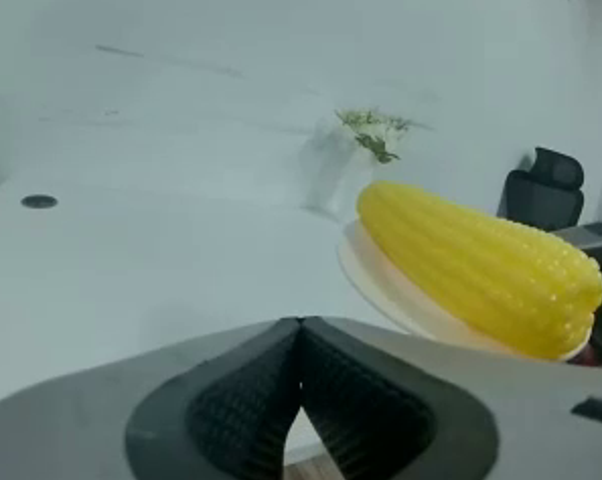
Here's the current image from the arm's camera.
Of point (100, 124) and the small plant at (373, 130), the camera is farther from the small plant at (373, 130).
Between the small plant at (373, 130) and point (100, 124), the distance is 65 cm.
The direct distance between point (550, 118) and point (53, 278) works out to 223 cm.
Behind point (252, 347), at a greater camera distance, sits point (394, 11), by 65 cm.
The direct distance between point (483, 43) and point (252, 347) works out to 141 cm.
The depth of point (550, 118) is 143 cm.
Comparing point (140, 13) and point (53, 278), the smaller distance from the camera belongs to point (53, 278).
